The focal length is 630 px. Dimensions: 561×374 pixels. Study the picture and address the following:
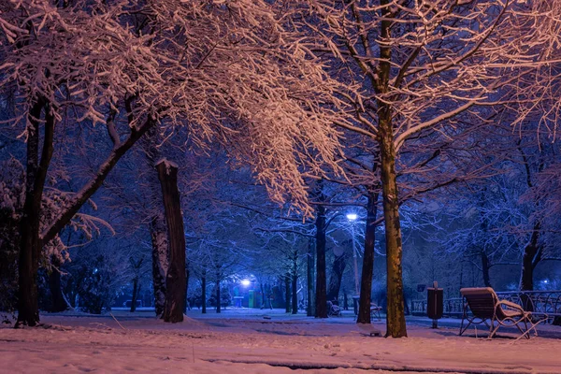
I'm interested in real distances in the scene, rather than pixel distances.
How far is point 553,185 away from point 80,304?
29.6 meters

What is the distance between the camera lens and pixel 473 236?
34.1 meters

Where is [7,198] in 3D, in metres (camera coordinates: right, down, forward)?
(-5.69, 0.24, 13.14)

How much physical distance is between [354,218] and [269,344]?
2053 centimetres

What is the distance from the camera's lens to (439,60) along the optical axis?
45.5ft

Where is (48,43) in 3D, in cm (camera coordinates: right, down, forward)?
(-304, -188, 826)

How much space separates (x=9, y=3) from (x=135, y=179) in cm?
1777

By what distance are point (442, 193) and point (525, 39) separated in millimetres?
8811

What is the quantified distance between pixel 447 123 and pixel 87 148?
14767 millimetres

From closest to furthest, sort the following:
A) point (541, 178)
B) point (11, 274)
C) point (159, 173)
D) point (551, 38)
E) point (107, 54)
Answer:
1. point (107, 54)
2. point (551, 38)
3. point (11, 274)
4. point (159, 173)
5. point (541, 178)

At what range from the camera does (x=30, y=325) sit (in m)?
12.1

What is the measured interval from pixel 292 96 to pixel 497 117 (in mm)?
9802

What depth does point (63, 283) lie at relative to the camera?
38.7 m

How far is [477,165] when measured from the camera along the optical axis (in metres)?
19.2

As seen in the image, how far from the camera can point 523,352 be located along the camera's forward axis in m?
9.30

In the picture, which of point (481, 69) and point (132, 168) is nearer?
point (481, 69)

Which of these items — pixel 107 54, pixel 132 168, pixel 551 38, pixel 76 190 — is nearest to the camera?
pixel 107 54

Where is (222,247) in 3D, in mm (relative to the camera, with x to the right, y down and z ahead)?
(-3509, 3621, 37906)

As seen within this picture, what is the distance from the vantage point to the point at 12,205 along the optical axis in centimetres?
1329

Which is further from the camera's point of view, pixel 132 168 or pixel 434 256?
pixel 434 256

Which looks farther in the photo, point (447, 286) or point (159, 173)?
point (447, 286)

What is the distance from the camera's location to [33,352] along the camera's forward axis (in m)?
7.15

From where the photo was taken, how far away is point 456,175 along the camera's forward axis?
18344mm
